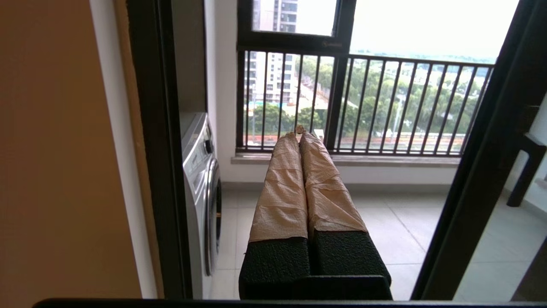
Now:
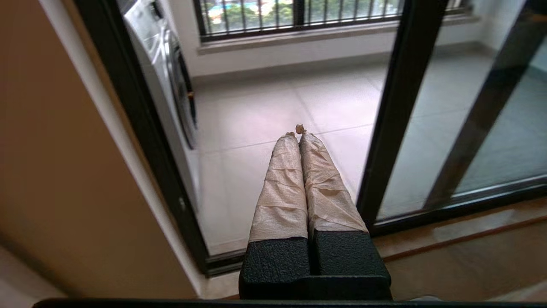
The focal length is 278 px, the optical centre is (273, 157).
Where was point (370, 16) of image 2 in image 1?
[395, 150]
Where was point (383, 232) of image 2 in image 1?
out of view
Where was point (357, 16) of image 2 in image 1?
[383, 148]
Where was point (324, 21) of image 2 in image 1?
[353, 149]
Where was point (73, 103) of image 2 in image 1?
[122, 280]
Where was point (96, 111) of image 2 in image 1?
[140, 288]
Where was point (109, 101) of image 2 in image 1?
[152, 266]
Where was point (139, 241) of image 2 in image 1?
out of view
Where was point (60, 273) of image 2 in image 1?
out of view
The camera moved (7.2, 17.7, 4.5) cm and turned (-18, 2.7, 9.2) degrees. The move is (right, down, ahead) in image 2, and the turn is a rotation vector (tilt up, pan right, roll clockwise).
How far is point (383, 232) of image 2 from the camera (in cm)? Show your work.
Same point in image 1: out of view, so can't triangulate
Depth by eye ≈ 106.5 cm
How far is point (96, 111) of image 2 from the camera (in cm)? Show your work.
Same point in image 1: (140, 288)
Lens distortion: small
Without the rotation = (140, 288) rotated by (18, -2.7, -9.2) degrees = (152, 213)
Disparity in y = 213 - 111 = 102 px
Pixels from centre = 213 - 157 = 56 px
Depth = (focal length × move down - pixels from centre × move ahead) / disparity = (278 × 17.7 - 56 × 4.5) / 102 = (4920.6 - 252) / 102 = 4668.6 / 102 = 45.8 cm
